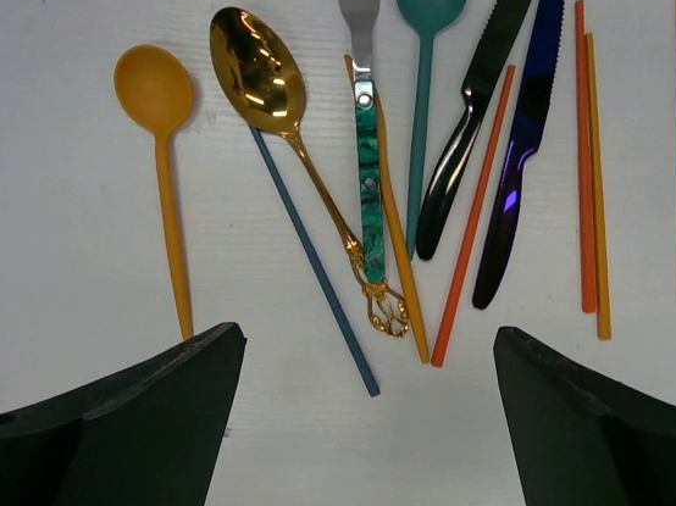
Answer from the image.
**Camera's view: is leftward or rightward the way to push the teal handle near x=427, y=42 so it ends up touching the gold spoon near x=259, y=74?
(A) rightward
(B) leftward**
B

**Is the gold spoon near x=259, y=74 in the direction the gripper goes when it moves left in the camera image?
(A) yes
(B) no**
A

